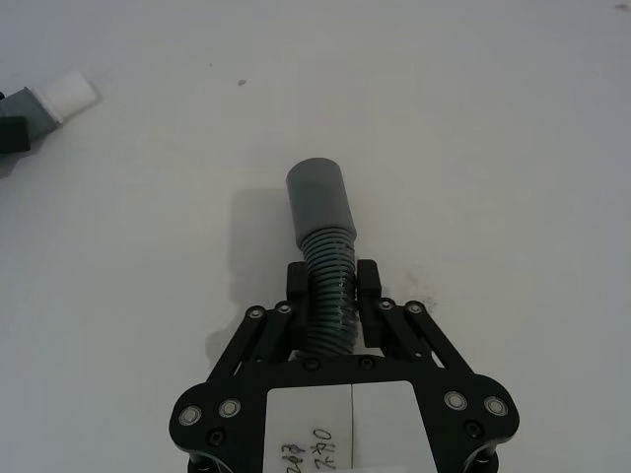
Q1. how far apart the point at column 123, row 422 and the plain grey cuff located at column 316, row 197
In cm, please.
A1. about 12.3 cm

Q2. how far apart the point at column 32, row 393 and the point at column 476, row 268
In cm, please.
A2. about 20.1 cm

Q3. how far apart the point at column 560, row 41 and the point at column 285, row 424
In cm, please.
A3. about 27.1 cm

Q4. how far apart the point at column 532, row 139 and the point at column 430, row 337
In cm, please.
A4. about 13.6 cm

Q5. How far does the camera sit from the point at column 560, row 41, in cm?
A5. about 23.8 cm

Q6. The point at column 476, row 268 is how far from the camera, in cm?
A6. about 17.9 cm

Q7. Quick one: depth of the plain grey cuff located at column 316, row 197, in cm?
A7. about 17.7 cm

